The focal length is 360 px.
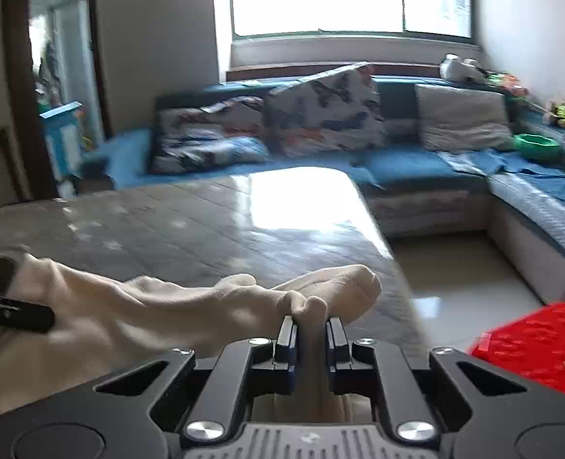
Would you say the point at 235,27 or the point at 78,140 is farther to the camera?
the point at 78,140

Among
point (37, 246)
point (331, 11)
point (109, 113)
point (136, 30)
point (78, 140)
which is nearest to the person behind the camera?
point (37, 246)

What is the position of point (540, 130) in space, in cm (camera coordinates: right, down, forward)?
(148.7, -59.3, 162.8)

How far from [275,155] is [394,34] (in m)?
1.659

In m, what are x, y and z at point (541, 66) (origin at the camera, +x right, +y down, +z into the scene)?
(1.675, -1.104, 1.707)

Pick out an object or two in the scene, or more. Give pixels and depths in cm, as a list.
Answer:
- cream garment (155, 305): 19.9 cm
- blue sofa (416, 165): 158.4 cm

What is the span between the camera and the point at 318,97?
72.67 inches

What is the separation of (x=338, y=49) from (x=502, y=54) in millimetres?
1301

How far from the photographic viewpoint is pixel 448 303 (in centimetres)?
120.9

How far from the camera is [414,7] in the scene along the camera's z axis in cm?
238.4

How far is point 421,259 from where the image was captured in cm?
147.5

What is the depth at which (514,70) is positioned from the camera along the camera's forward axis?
202.1cm

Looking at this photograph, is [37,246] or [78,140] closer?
[37,246]

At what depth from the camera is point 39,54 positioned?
9.380 feet

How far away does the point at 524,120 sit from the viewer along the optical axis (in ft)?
5.886

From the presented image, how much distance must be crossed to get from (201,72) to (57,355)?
2.110 meters

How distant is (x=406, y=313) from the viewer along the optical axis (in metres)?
0.289

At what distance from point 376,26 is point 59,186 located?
118.38 inches
